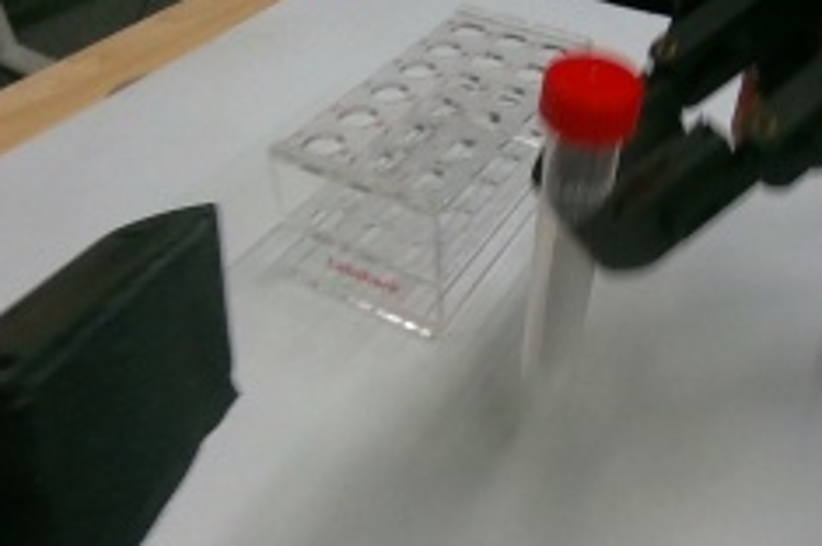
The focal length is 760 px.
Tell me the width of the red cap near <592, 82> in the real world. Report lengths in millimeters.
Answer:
20mm
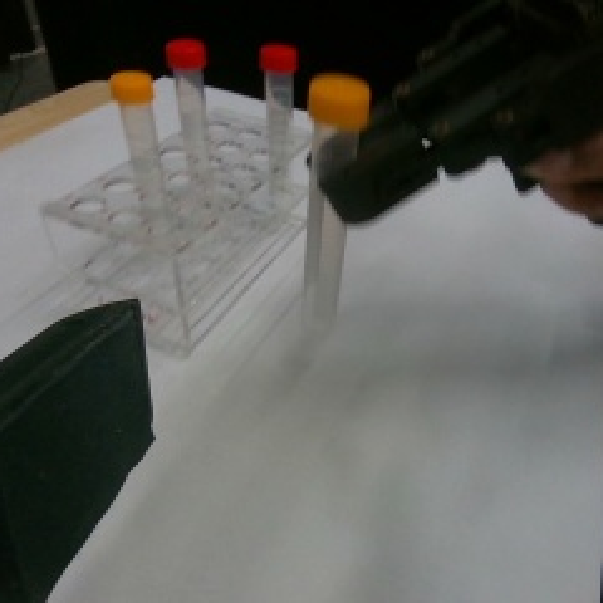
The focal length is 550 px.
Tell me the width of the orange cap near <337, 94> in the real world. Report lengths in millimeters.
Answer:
20mm
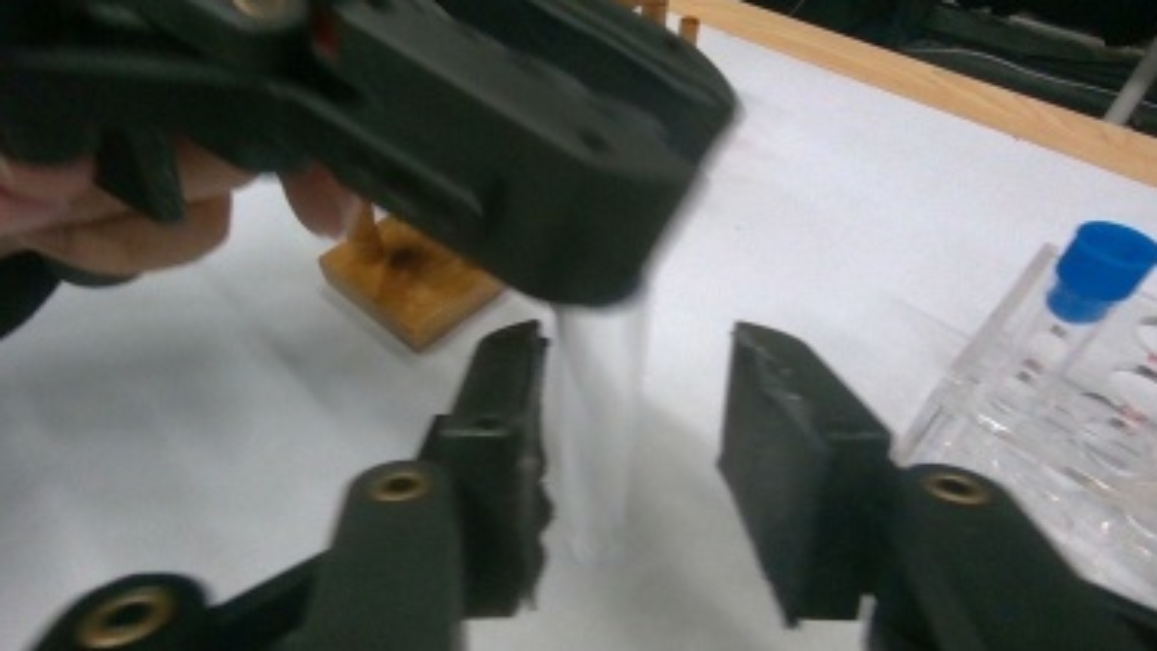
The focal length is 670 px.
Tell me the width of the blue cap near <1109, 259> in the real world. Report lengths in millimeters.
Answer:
15mm
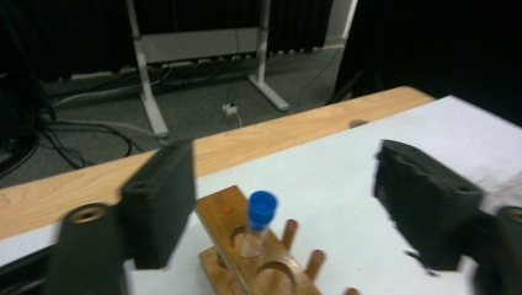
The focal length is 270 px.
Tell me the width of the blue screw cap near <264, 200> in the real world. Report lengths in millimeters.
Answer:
13mm
